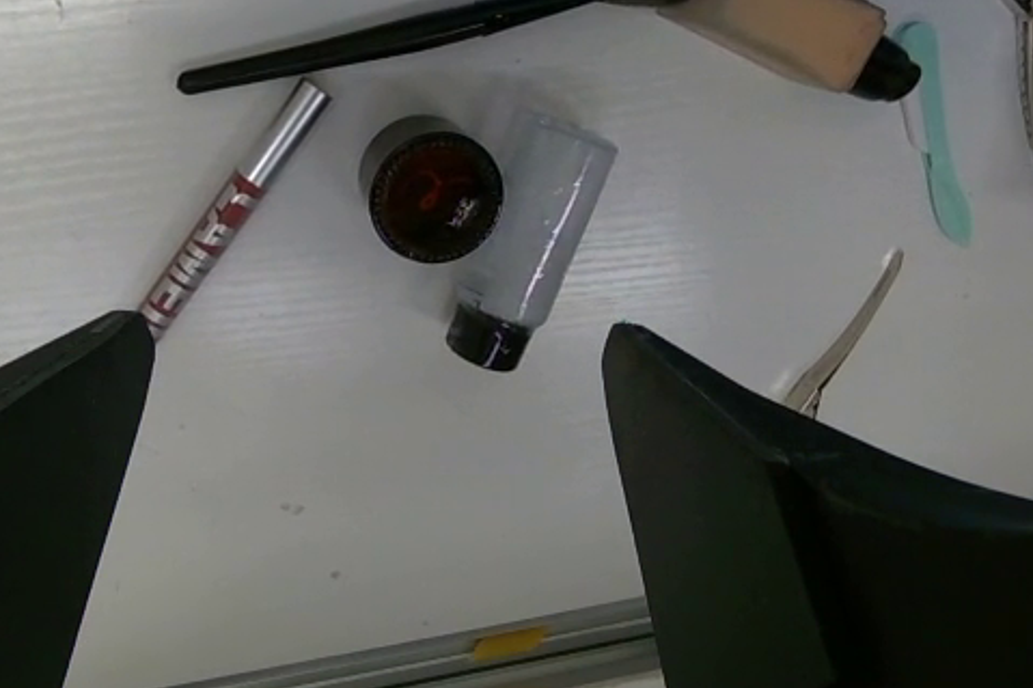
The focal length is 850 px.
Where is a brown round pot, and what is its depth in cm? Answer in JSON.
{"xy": [434, 190], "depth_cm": 28.0}
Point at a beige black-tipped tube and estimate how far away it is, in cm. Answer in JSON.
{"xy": [786, 18], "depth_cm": 28.4}
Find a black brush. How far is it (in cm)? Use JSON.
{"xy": [428, 26], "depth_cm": 28.3}
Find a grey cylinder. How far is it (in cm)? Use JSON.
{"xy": [531, 244], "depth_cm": 29.3}
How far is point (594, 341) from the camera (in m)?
0.348
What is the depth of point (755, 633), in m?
0.085
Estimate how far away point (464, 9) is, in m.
0.285
